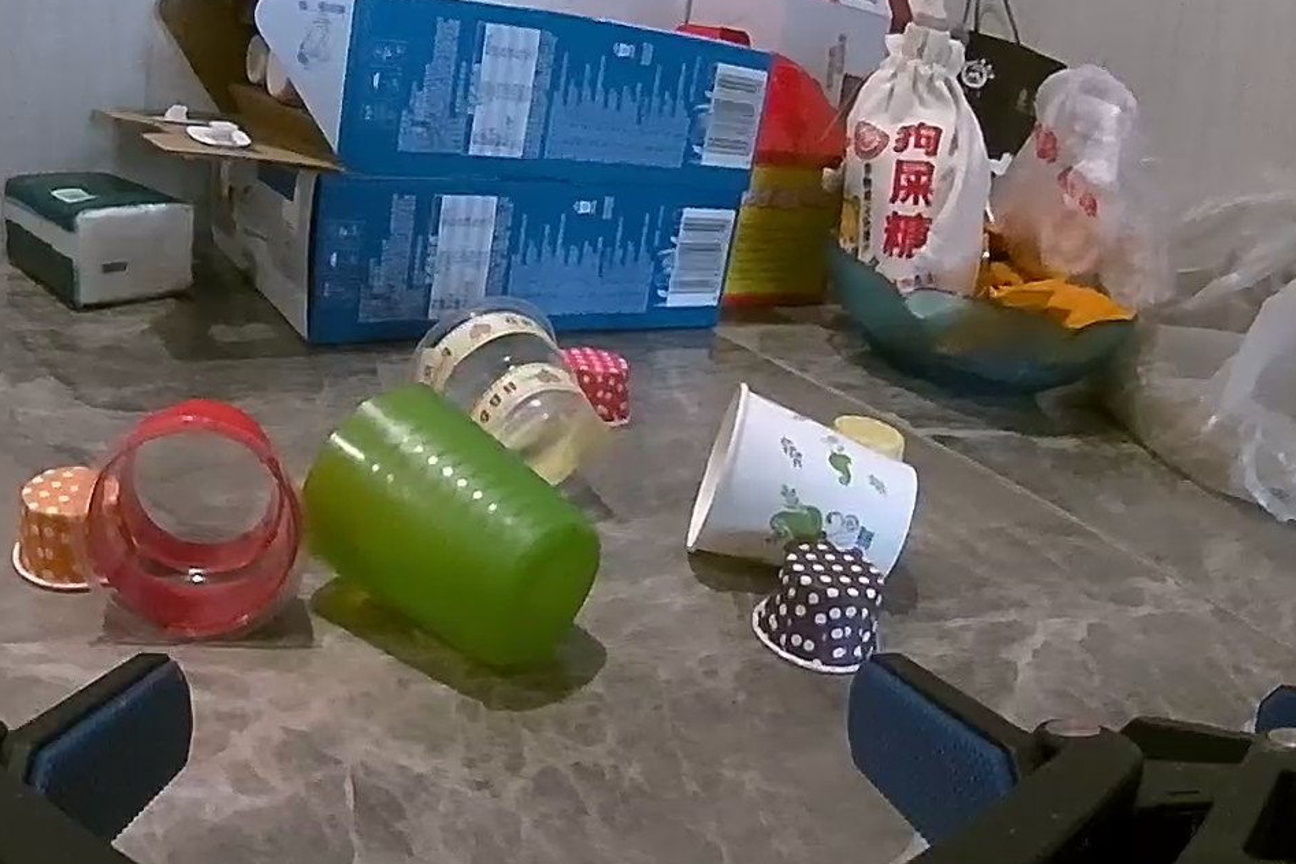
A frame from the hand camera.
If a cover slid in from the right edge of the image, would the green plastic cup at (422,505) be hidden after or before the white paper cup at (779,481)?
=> after
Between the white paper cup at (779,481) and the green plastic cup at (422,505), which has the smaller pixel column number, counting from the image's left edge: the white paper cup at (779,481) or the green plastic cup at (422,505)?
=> the green plastic cup
